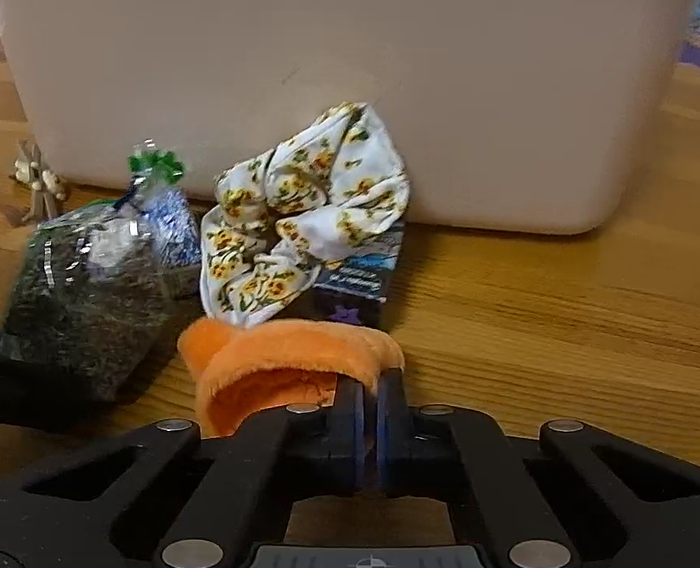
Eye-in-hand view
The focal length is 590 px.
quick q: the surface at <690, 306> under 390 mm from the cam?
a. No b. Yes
b

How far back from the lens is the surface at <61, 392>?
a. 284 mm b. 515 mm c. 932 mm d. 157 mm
d

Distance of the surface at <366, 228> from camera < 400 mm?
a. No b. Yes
b

